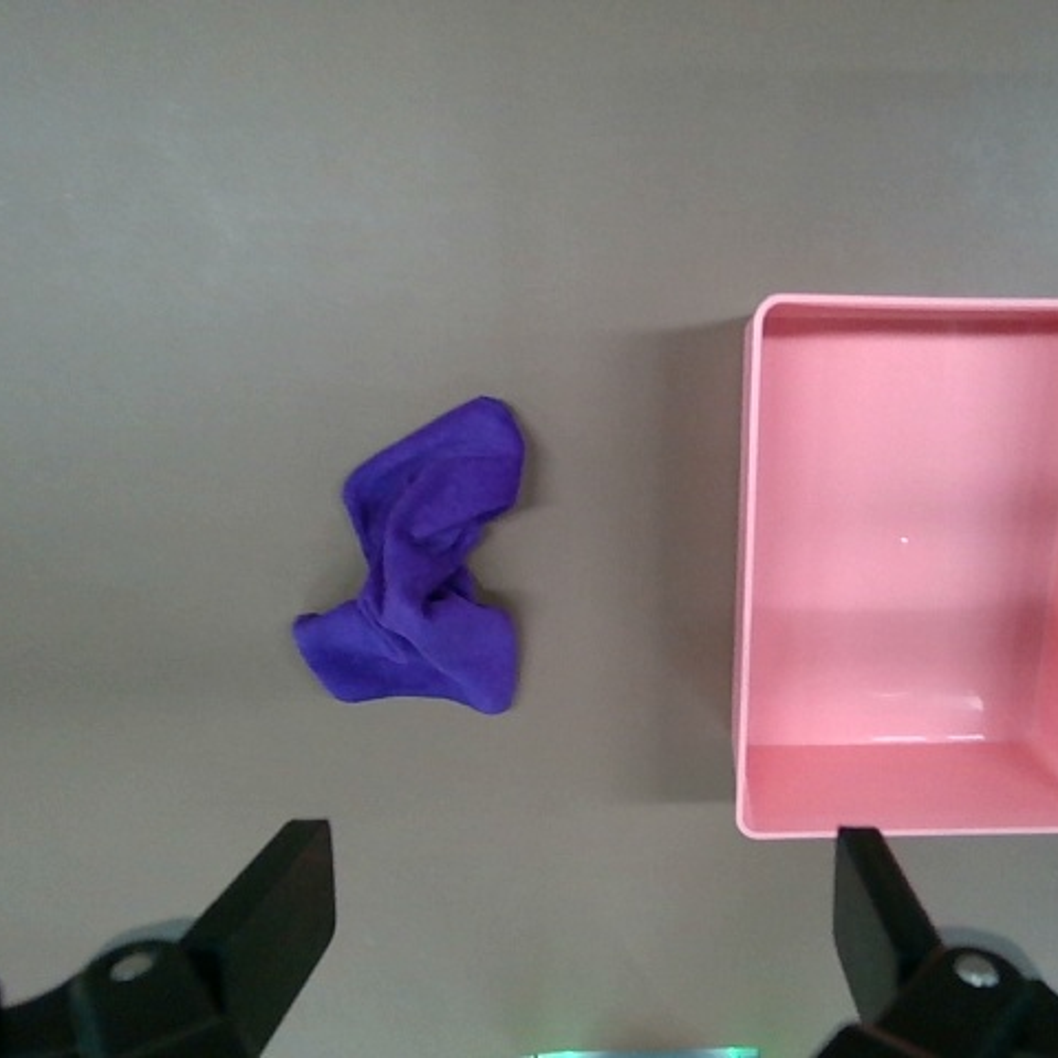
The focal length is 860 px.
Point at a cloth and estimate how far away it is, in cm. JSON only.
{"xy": [415, 638], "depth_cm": 52.9}
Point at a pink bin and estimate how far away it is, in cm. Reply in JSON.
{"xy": [959, 463], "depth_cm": 57.0}
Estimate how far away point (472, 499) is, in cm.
52.8
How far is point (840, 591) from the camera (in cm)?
58.8
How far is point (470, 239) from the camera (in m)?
0.53
